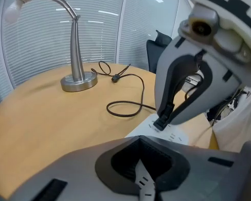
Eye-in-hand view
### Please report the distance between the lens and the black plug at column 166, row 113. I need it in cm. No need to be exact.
10 centimeters

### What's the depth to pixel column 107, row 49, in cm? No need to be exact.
71 centimeters

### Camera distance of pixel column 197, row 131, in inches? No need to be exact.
5 inches

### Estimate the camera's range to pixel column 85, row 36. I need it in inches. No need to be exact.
21 inches

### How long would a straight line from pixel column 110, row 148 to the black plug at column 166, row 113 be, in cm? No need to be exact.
8 centimeters

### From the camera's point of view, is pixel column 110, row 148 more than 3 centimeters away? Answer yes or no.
Yes

